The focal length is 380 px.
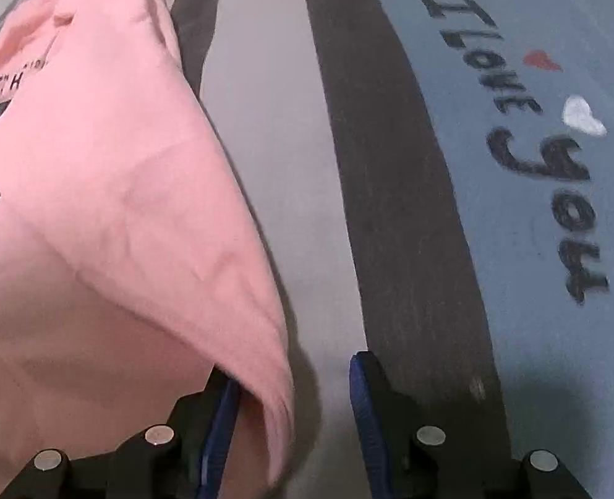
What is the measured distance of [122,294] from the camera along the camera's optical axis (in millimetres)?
126

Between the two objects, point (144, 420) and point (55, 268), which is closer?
point (144, 420)

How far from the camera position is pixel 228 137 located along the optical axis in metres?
0.167

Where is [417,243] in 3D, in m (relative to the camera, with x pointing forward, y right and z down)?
(0.131, 0.039, -0.002)

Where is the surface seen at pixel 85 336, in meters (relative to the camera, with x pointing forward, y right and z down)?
(0.122, -0.081, 0.031)

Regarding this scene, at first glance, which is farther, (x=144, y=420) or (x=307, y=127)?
(x=307, y=127)

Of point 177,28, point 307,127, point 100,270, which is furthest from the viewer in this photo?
point 177,28

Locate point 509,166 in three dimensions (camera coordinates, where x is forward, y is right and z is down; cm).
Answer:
(13.5, 8.1, -3.4)

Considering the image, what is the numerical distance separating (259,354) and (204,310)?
0.080 ft

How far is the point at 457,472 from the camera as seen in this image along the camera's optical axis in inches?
2.47

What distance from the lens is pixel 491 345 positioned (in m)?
0.112

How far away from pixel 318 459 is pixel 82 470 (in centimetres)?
7.0

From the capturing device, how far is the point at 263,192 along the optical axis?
0.493ft

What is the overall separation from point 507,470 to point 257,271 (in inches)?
3.78

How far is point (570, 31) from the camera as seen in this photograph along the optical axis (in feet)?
0.568

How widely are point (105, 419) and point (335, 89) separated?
0.168 m

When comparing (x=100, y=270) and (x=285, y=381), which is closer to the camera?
(x=285, y=381)

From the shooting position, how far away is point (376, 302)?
12.5 cm

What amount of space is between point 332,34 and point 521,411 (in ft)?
0.655

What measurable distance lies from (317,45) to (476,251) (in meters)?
0.137

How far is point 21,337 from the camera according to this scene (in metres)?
0.123

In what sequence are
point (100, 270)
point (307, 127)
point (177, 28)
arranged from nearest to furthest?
1. point (100, 270)
2. point (307, 127)
3. point (177, 28)

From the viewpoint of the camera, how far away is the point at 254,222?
0.145m
